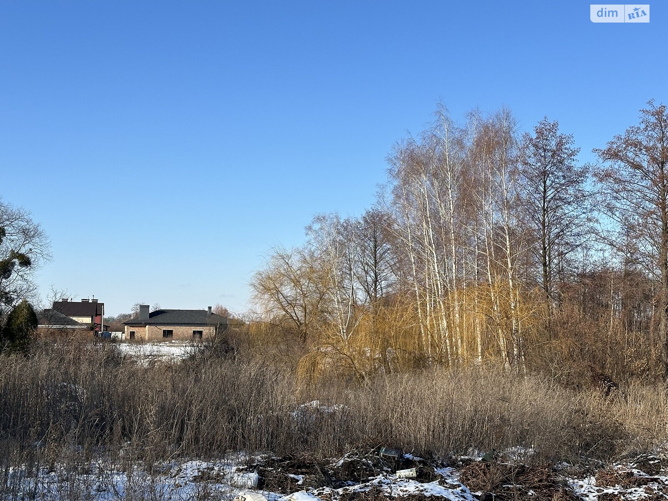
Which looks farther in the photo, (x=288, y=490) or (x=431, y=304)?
(x=431, y=304)

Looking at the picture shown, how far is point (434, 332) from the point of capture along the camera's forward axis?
18.1 metres

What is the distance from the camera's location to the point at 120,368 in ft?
37.1

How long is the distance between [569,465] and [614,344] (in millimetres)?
7646

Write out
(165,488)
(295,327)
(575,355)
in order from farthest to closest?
(295,327) > (575,355) > (165,488)

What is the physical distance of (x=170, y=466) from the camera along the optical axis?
7266mm

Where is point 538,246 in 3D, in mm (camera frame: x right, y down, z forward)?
(8296, -161, 24219)

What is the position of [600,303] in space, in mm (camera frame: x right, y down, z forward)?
(9127, 1811, 20500)

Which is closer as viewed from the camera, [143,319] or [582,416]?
[582,416]

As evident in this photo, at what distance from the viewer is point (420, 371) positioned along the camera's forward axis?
53.1 ft

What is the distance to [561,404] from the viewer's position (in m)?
11.3

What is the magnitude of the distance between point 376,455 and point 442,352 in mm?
9574

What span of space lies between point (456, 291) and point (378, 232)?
20.2 metres

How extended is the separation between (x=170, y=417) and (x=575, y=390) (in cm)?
983

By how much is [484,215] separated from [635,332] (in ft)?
18.9

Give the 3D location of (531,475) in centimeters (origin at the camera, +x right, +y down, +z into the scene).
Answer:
(247, 281, 748)

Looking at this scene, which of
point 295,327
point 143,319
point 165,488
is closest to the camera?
point 165,488

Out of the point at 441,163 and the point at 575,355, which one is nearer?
the point at 575,355

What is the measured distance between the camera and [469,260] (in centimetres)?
2269

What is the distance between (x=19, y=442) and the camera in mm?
7645

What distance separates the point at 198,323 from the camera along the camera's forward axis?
217 ft

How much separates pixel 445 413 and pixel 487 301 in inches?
304

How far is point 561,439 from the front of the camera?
9398 mm
